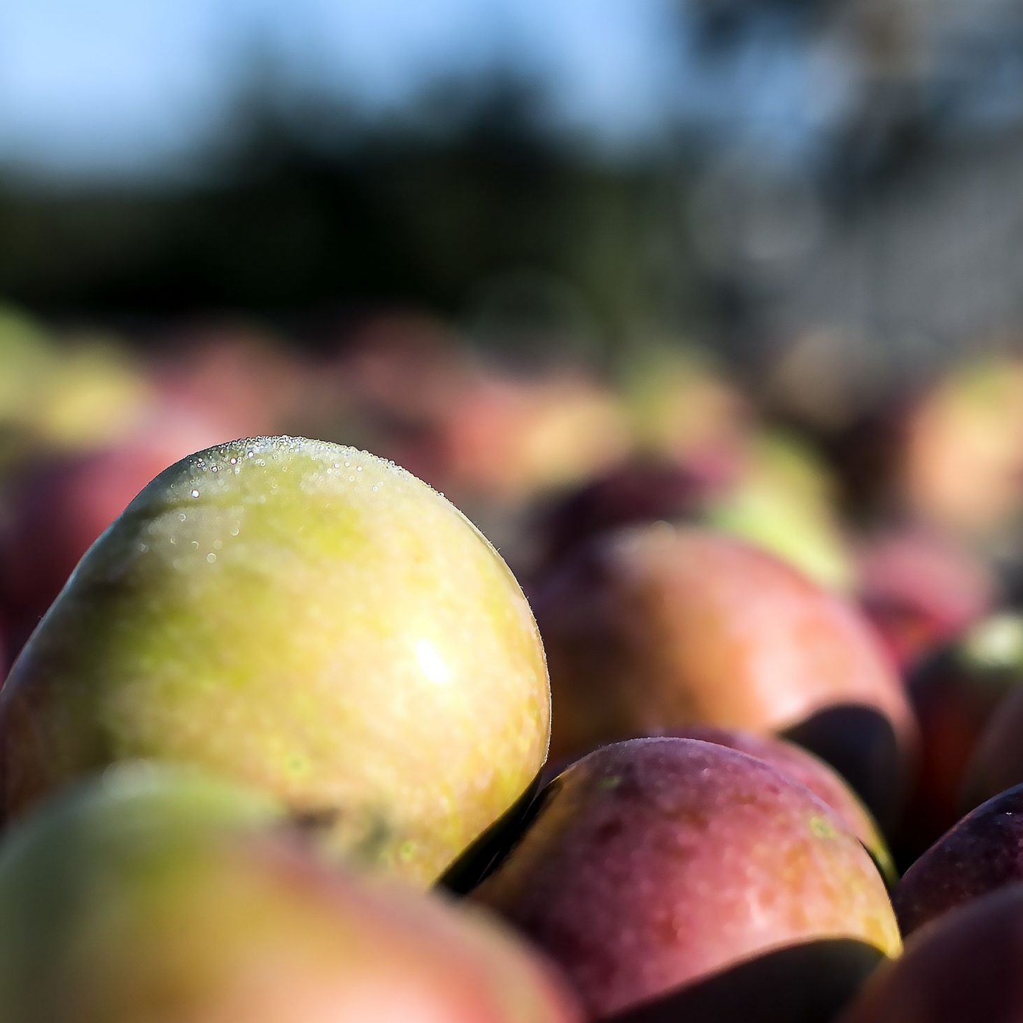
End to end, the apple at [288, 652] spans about 7.4 cm.
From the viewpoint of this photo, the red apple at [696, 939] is 36.8 cm away.
